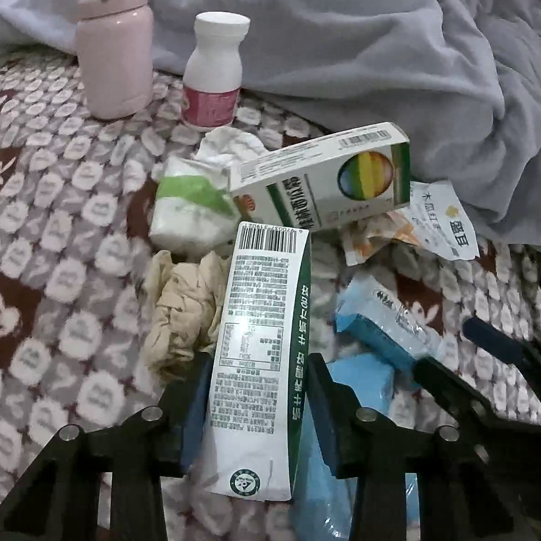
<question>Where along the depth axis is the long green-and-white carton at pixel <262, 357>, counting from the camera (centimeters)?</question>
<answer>Maybe 10.2 cm.</answer>
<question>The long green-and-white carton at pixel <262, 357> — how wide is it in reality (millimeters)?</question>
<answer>Maybe 34 mm.</answer>
